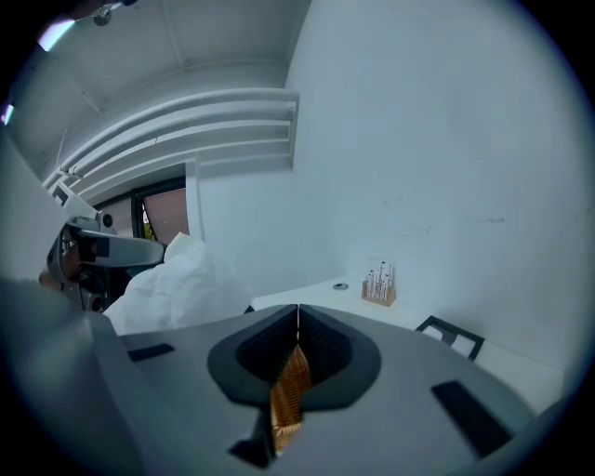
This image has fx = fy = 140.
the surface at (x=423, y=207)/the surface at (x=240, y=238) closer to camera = The surface at (x=423, y=207).
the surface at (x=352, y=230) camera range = 0.565 metres.
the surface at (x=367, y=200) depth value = 0.459 metres.
